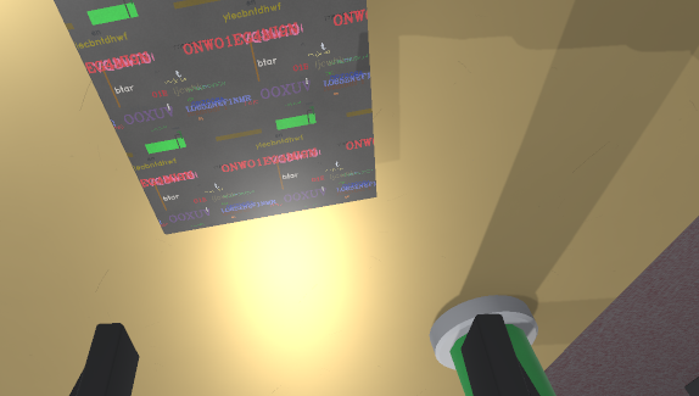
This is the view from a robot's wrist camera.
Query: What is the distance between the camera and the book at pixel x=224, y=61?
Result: 222 mm.
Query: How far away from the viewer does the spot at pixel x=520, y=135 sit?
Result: 325 mm.
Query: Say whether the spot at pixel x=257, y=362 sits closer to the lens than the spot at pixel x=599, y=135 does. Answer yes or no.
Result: No.
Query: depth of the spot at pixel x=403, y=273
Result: 395 mm.
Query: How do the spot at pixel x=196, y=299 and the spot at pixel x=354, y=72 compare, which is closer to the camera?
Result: The spot at pixel x=354, y=72.
